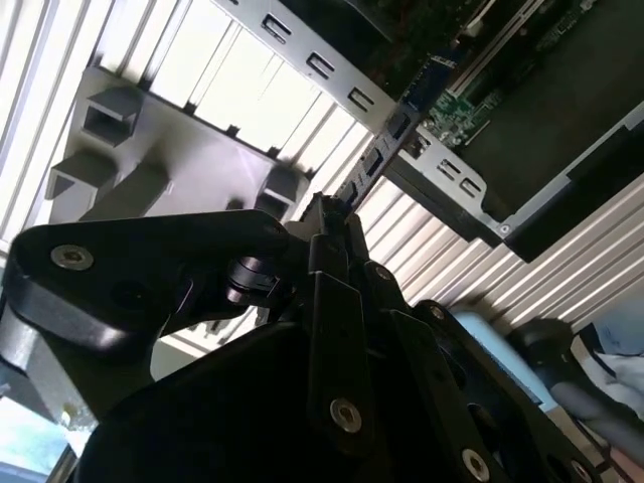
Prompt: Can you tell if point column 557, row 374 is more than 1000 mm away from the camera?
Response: no

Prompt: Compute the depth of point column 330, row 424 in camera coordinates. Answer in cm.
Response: approx. 6.1 cm

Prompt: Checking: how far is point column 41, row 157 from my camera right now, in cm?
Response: approx. 36.4 cm

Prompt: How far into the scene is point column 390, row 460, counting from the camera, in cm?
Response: approx. 6.7 cm

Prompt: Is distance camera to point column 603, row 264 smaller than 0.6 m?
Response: yes

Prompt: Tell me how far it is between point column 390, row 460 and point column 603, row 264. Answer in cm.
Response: approx. 46.3 cm

